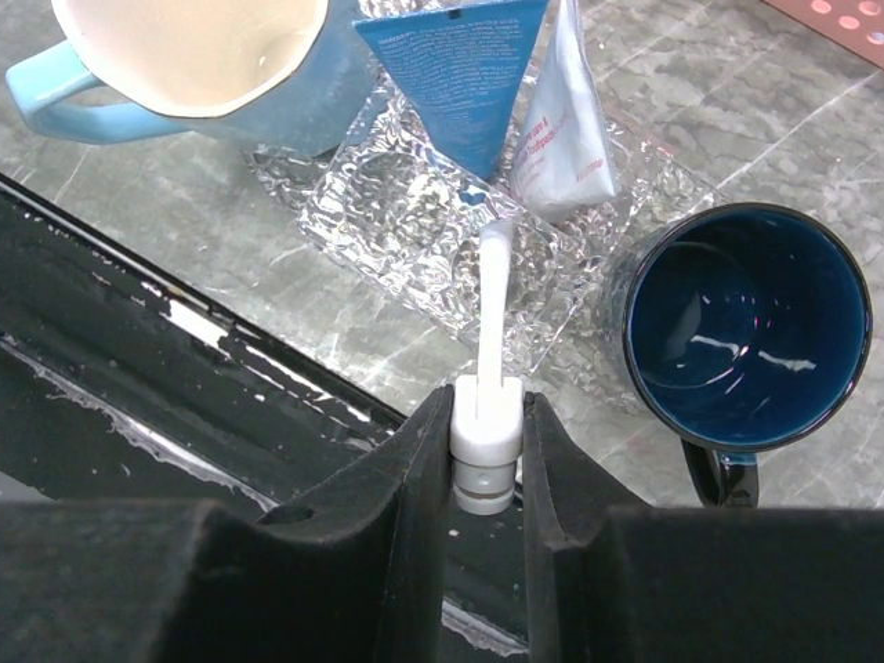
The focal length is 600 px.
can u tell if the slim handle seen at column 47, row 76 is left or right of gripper left
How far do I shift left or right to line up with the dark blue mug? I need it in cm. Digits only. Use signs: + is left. -11.2
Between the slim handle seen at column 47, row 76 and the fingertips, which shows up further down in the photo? the fingertips
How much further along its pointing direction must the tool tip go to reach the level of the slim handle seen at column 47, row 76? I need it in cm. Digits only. 9.6
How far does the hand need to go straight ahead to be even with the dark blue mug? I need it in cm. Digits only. 10.9
